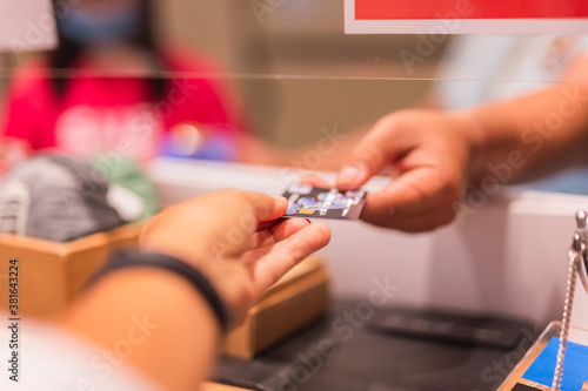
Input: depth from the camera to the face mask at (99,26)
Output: 55.7 inches.
